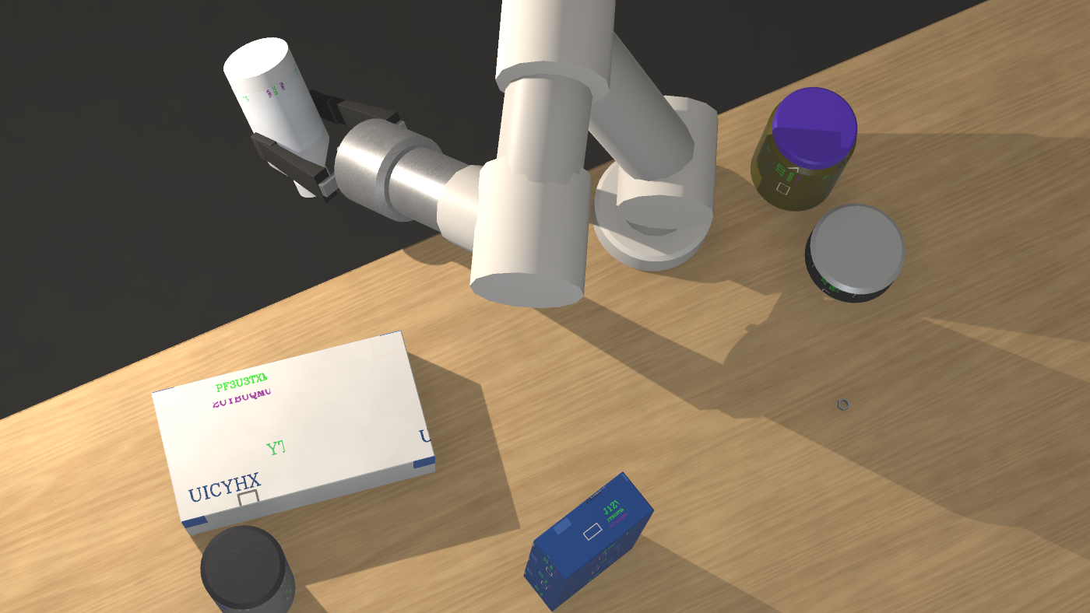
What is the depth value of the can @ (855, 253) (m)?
1.69 metres.
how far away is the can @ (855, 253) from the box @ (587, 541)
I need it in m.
0.40 metres.
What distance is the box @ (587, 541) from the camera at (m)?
1.46 metres.
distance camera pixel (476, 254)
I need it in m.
1.35 metres.
